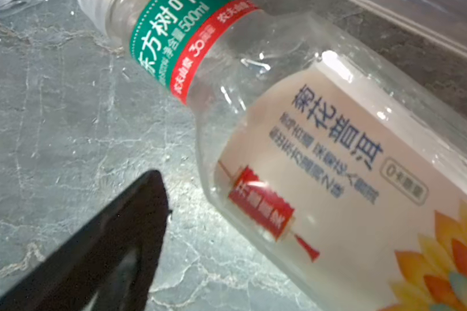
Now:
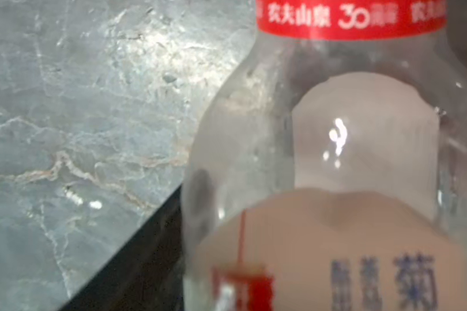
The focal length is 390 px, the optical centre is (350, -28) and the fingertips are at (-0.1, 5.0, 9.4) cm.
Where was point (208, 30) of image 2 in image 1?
[134, 127]
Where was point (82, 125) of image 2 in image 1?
[47, 218]
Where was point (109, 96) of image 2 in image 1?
[66, 191]
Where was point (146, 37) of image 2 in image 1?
[92, 140]
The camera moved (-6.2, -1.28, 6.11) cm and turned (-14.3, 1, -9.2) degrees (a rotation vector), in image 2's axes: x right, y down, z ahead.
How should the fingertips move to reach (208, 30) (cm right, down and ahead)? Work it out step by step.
Same point in image 1: (134, 127)
Lens distortion: small
Corrected for the turn = (134, 127) rotated by (14.3, -1, 9.2) degrees = (123, -11)
Disparity in x = 123 - 208 = -85 px
Pixels from centre = 123 - 350 = -227 px
Depth = (focal length * move right - pixels from centre * move ahead) / disparity = (390 * (-6.2) - (-227) * 6.11) / (-85) = (-2418 - (-1386.97)) / (-85) = -1031.03 / (-85) = 12.1 cm
Right of the camera = (x - centre x) * depth / focal length = (208 - 350) * 12.1 / 390 = -4.4 cm
Down from the camera = (y - centre y) * depth / focal length = (30 - (-28)) * 12.1 / 390 = 1.8 cm
Offset = (right, down, depth) - fingertips = (-4.4, 1.8, 12.1) - (-0.1, 5.0, 9.4) = (-4.3, -3.2, 2.7) cm
Is that point where the fingertips would close? no
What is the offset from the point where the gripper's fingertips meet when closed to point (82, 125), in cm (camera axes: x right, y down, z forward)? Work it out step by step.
Same point in image 1: (47, 218)
Lens distortion: small, but non-square pixels can throw off triangulation
Depth ≈ 13.0 cm
Right of the camera ≈ -9.0 cm
Down from the camera ≈ 4.8 cm
Offset = (right, down, depth) - fingertips = (-9.0, 4.8, 13.0) - (-0.1, 5.0, 9.4) = (-8.9, -0.2, 3.6) cm
Is that point where the fingertips would close? no
